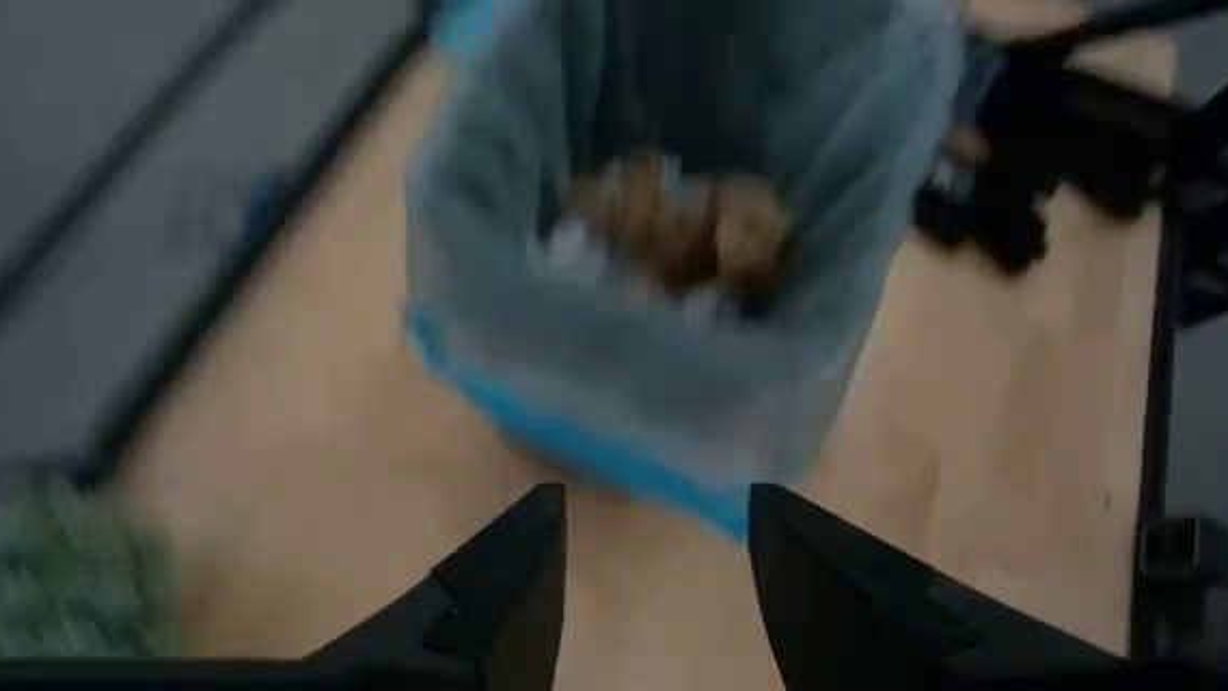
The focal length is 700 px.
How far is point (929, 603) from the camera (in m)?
0.067
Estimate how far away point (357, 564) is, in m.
0.479
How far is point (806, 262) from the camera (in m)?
0.319
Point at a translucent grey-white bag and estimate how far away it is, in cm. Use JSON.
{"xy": [795, 89], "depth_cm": 35.4}
